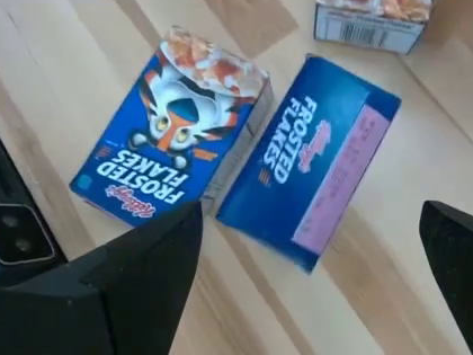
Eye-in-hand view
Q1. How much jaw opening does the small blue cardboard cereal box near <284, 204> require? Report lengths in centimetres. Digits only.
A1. 3.8

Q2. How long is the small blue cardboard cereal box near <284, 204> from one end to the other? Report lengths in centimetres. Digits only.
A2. 6.6

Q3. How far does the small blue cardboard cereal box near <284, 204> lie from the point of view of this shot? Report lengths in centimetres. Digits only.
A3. 12.3

